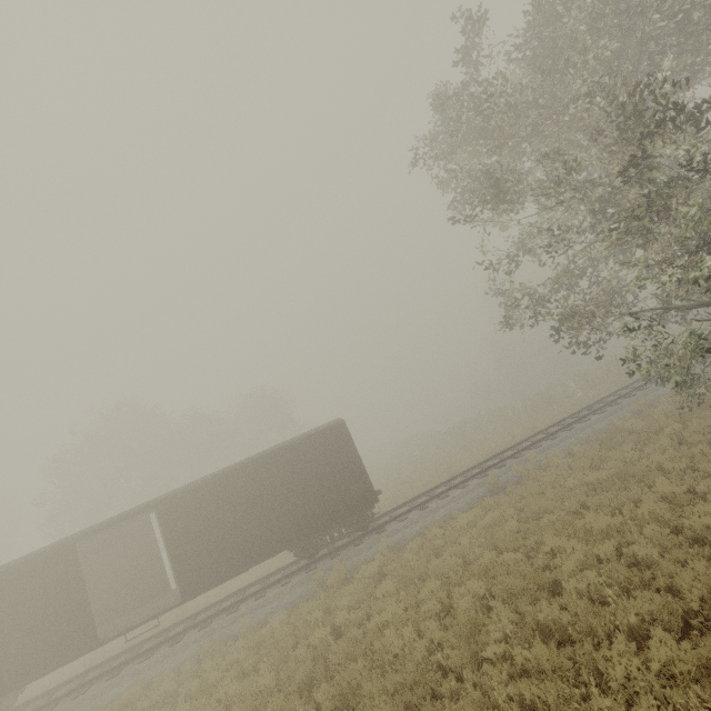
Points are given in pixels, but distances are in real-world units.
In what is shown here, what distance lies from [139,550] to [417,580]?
13.0 m

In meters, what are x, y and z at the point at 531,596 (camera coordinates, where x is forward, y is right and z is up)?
(7.04, 3.49, -4.76)

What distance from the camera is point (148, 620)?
12312 mm

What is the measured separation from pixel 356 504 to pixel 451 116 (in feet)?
45.1

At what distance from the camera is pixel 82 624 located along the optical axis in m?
12.1

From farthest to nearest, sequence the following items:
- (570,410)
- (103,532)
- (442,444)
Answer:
1. (442,444)
2. (570,410)
3. (103,532)

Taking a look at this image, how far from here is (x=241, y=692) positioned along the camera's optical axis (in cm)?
837

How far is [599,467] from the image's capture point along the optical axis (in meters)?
12.4

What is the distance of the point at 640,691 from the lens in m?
4.39

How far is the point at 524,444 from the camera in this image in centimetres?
1836

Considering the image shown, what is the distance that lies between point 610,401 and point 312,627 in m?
17.4

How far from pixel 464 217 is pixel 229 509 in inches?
522

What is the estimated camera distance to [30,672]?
11570 mm

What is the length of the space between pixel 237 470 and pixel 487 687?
10993 millimetres

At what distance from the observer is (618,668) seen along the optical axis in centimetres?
455

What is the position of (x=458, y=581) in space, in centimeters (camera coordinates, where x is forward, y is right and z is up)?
(868, 251, -552)

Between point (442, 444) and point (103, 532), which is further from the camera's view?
point (442, 444)

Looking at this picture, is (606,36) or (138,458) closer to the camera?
(606,36)

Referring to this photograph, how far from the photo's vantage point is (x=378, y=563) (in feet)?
39.5

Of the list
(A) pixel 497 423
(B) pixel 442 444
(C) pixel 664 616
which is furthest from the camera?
(B) pixel 442 444

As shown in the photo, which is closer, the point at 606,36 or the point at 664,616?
the point at 664,616
